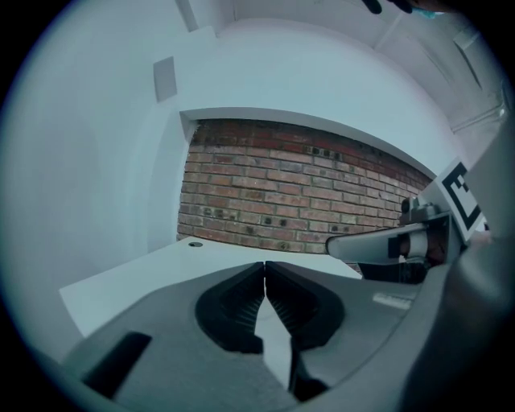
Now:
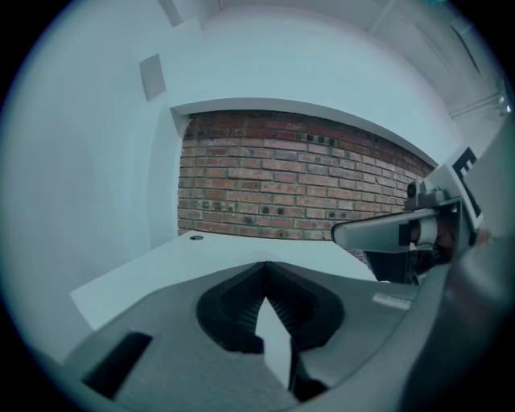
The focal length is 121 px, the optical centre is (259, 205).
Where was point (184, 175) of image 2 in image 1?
[188, 179]
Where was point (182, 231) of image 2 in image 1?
[181, 236]
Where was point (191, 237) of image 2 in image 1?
[189, 244]
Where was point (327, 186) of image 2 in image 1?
[330, 199]
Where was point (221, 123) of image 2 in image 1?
[229, 131]
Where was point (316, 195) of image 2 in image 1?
[320, 208]
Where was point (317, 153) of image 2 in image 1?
[322, 166]
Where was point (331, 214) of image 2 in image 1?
[334, 228]
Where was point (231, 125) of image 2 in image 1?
[238, 134]
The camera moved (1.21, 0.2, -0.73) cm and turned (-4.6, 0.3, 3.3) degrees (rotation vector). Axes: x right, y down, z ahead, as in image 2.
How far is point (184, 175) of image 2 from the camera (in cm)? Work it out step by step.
Match in image 1: (188, 179)
Lens distortion: too large to triangulate
Estimated depth ~ 60.6 cm
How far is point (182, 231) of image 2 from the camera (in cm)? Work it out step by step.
Match in image 1: (181, 236)
Lens distortion: too large to triangulate
Estimated depth ~ 62.5 cm
